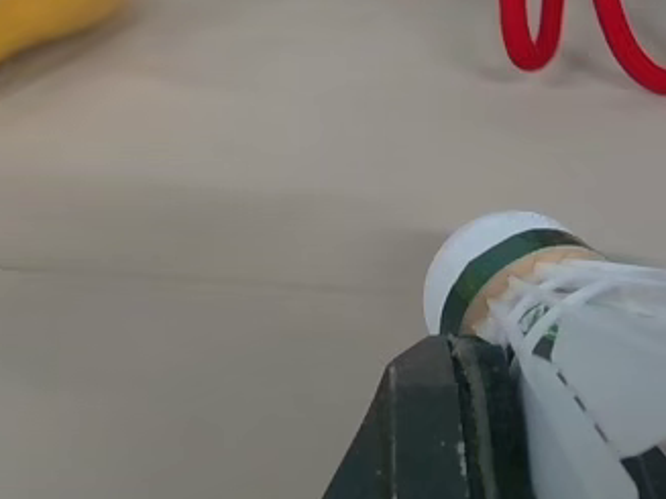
Query: What distance is pixel column 94, row 82 from the camera at? Roughly is fine. Tell me briefly.
Result: Approximately 20 centimeters.
Query: In three-dimensional space, how far apart are pixel column 536, row 278 and pixel column 296, row 328? Roughly is fine. Tell me briefly.
Result: Estimated: 5 centimeters.
Query: Along the viewing direction, how far away is pixel column 620, row 43? Roughly is fine. Tell me briefly.
Result: 16 centimeters.
Query: Would you say pixel column 381, row 241 is behind pixel column 536, row 278, depth-wise, from the camera's view?
Result: yes
